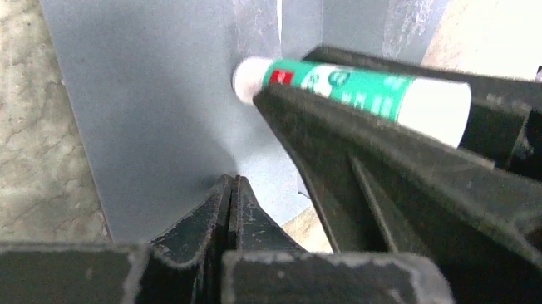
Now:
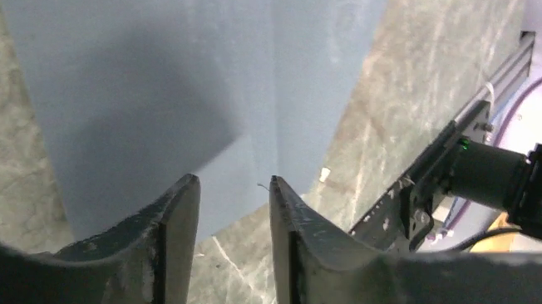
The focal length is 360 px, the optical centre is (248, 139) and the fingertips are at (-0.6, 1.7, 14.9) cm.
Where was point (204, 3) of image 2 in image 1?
[252, 10]
